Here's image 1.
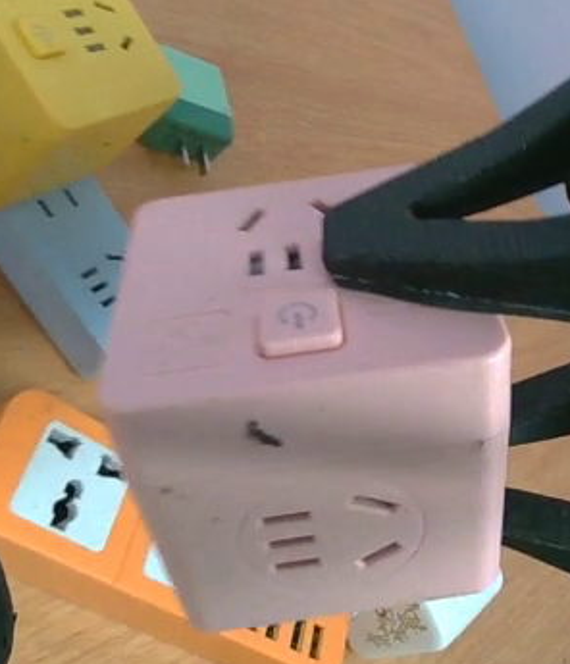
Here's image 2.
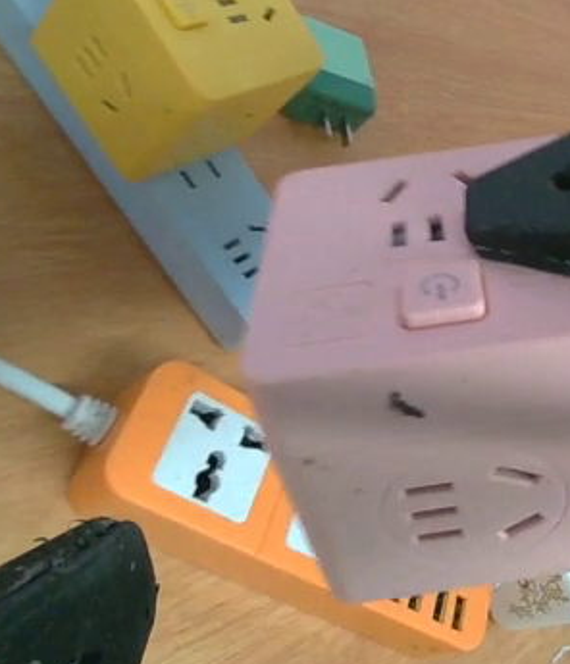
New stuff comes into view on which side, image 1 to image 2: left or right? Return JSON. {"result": "left"}
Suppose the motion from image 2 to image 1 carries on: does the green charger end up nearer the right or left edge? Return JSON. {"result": "left"}
